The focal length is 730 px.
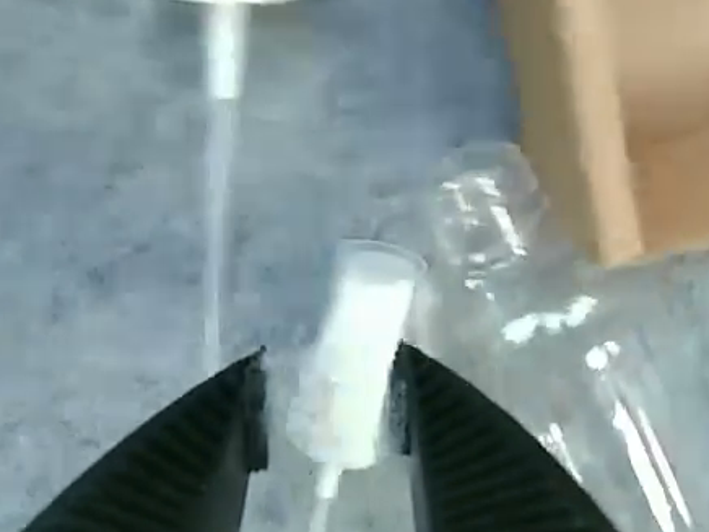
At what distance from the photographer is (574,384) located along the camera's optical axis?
0.164 meters

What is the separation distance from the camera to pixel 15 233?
142mm

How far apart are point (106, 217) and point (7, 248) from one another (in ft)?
0.071

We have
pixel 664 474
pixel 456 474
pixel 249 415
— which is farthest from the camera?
pixel 664 474

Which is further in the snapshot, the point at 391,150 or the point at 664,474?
the point at 664,474

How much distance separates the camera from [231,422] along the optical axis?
11.5 cm

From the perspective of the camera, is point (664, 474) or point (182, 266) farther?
point (664, 474)

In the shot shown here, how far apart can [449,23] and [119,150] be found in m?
0.064

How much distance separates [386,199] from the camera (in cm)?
14.2

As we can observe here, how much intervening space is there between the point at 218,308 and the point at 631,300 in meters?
0.085

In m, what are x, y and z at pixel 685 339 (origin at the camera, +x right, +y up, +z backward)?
(0.070, -0.015, -0.160)

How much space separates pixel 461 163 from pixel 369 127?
0.019 meters

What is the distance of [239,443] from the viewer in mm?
116

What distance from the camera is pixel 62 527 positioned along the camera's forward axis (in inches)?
3.46

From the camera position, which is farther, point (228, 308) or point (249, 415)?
point (228, 308)

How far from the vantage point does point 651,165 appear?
0.432ft

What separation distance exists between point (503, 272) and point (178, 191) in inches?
2.63

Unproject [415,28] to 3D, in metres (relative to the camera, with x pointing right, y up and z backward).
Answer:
(0.011, 0.041, -0.129)

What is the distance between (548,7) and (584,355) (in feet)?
0.288

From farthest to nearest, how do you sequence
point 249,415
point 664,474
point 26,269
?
point 664,474, point 26,269, point 249,415

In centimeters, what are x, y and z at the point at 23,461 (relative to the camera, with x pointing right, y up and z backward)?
(-7.6, -4.5, -16.6)

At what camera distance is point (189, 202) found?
0.461 ft

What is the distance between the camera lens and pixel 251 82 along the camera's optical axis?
13.1cm
